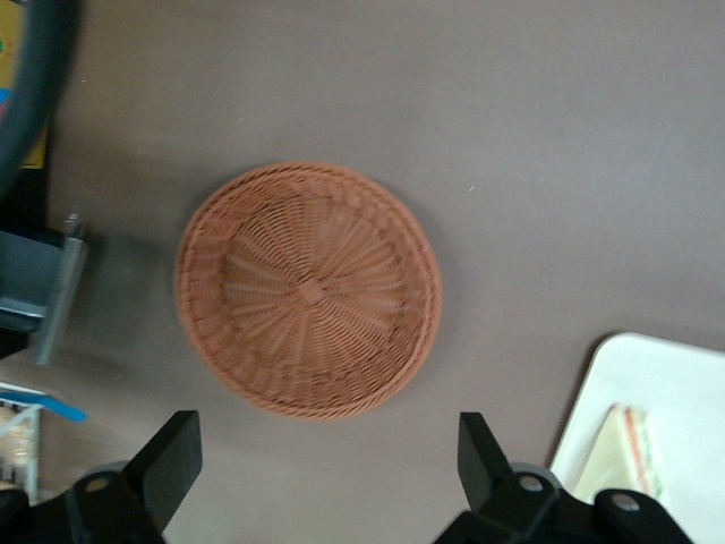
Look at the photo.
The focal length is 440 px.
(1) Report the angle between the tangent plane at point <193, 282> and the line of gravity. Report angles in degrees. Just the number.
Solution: 31
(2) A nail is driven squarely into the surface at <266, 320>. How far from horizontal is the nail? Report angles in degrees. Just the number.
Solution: 88
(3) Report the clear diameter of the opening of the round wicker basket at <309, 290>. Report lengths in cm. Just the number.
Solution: 27
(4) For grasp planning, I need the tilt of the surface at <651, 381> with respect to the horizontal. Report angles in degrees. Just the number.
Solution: 1
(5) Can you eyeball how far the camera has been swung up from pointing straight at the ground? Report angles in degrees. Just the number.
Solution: 15
